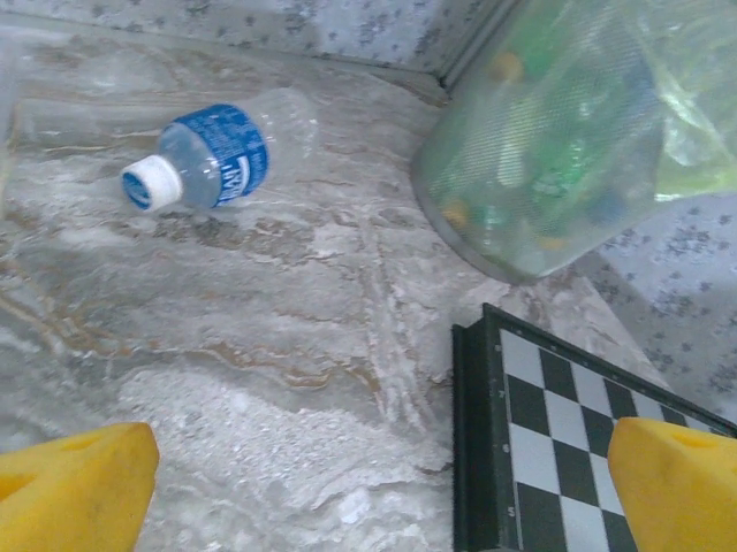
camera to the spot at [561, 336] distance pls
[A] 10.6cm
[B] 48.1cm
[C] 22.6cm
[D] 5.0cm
[B] 48.1cm

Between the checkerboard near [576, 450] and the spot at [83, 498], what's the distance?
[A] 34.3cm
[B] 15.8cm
[A] 34.3cm

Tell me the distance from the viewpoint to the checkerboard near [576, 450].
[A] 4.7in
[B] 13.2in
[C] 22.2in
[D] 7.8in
[B] 13.2in

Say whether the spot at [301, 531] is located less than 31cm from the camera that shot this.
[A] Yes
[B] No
[A] Yes

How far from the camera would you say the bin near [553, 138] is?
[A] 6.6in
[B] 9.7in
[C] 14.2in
[C] 14.2in

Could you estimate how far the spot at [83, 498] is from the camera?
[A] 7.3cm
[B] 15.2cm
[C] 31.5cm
[A] 7.3cm

